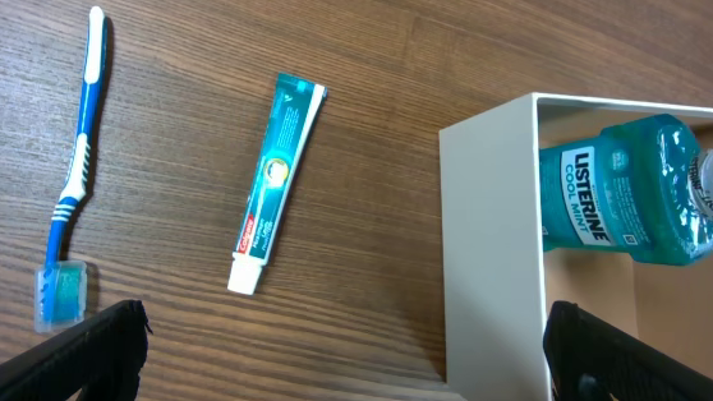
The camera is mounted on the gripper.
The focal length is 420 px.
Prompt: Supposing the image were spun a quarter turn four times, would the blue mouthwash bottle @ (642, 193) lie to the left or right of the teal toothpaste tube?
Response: right

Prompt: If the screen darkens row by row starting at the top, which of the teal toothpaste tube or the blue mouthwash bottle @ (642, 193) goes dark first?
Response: the teal toothpaste tube

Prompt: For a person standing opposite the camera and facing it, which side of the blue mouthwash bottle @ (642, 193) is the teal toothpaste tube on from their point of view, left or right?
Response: right

